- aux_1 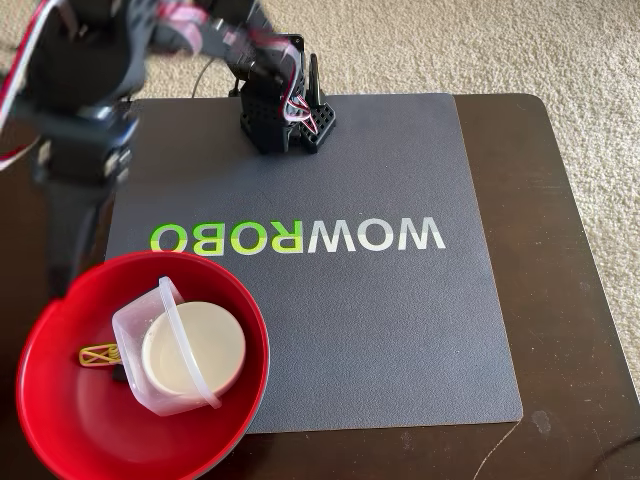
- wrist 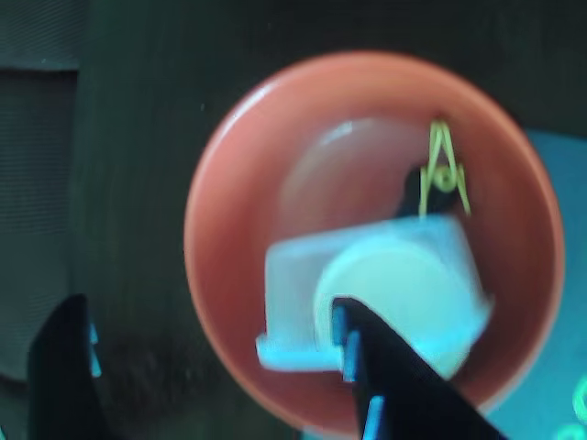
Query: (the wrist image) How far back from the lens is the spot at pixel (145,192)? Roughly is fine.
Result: around 26 centimeters
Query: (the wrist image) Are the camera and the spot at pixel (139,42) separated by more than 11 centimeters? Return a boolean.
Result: true
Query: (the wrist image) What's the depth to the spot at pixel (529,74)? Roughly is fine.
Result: around 17 centimeters
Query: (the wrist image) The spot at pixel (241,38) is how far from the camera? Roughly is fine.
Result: around 23 centimeters
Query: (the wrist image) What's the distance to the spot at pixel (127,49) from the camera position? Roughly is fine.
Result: around 25 centimeters
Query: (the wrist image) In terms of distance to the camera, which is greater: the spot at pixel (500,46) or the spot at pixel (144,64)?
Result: the spot at pixel (144,64)
